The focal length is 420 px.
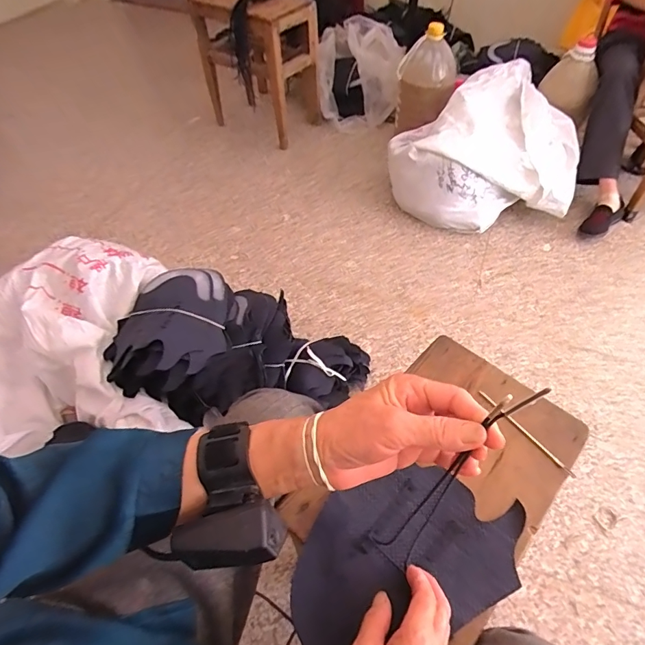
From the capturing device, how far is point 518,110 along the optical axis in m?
1.326

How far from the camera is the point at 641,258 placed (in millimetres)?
1270

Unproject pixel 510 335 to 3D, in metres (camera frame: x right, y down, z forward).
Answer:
(0.519, 0.040, 1.101)

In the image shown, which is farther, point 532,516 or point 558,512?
point 558,512

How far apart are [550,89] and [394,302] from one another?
92.8 centimetres

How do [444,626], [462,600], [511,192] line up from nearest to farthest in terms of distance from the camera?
[444,626]
[462,600]
[511,192]

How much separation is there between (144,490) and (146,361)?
0.510 metres

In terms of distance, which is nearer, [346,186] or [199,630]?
[199,630]

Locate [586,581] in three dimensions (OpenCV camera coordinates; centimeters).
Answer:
(50.6, 49.7, 71.3)

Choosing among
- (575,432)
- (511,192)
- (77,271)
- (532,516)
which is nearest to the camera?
(532,516)

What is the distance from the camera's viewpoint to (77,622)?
1.174 feet

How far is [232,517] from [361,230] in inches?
47.30

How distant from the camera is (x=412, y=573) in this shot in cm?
36.3

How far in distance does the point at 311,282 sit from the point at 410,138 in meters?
0.574

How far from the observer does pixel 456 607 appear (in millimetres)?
371

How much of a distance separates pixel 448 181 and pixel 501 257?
284mm

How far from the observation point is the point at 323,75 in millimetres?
1557

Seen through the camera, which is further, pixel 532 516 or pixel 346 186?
pixel 346 186

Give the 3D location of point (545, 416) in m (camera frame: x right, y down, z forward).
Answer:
(0.289, 0.122, 0.504)

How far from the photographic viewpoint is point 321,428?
282mm

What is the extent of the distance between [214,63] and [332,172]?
1.666 feet

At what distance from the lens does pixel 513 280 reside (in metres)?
1.231

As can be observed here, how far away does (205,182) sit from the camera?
151.3cm
